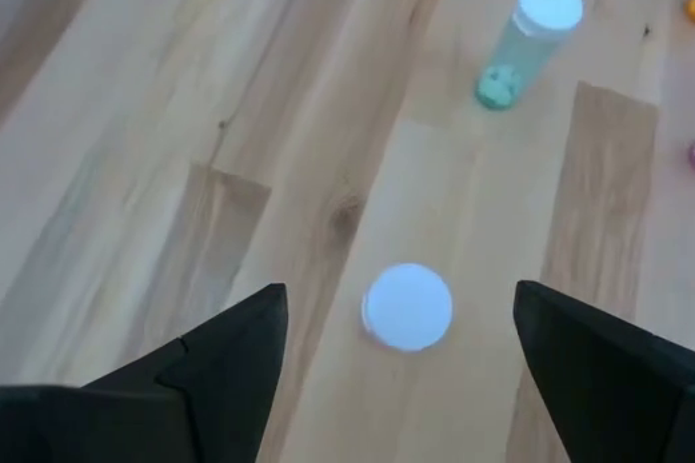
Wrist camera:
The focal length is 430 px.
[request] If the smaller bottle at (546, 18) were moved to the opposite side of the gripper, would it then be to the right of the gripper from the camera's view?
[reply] no
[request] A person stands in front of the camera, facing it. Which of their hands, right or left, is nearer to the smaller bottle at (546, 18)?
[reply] left
